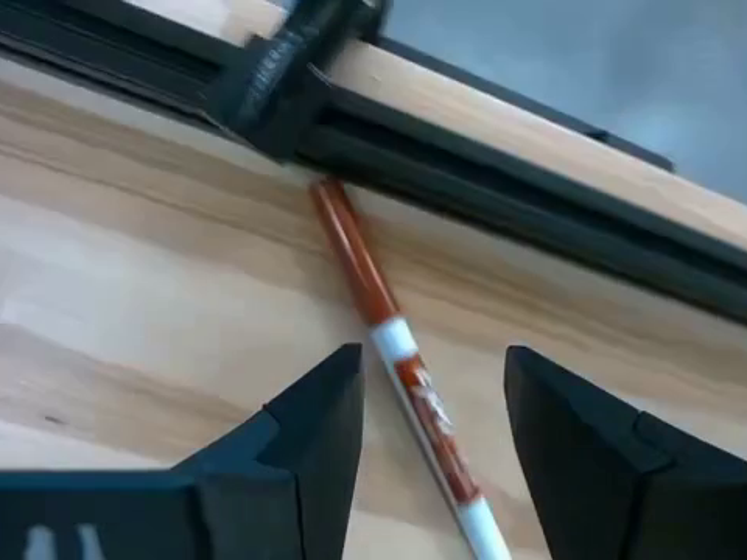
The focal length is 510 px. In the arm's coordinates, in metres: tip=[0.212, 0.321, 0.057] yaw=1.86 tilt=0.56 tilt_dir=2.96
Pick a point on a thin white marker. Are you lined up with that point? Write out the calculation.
Thin white marker: at (397, 366)
Spot straight below the gripper: (400, 370)
Error right in the picture ≈ -0.001 m
Error up in the picture ≈ 0.001 m
Picture right, in the arm's axes = (cos(yaw), sin(yaw)) = (cos(1.86), sin(1.86)) = (-0.285, 0.958)
Picture up, in the arm's axes = (-sin(yaw), cos(yaw)) = (-0.958, -0.285)
Move = error right * picture right + error up * picture up = -0.001 * (-0.285, 0.958) + 0.001 * (-0.958, -0.285) = (-0.001, -0.001) m
Goal = tip + move = (0.212, 0.321) + (-0.001, -0.001) = (0.211, 0.320) m
Length of the move = sqrt((-0.001)^2 + (-0.001)^2) = 0.001 m
Lined up (within 0.02 m)? 0.001 < 0.02, so yes
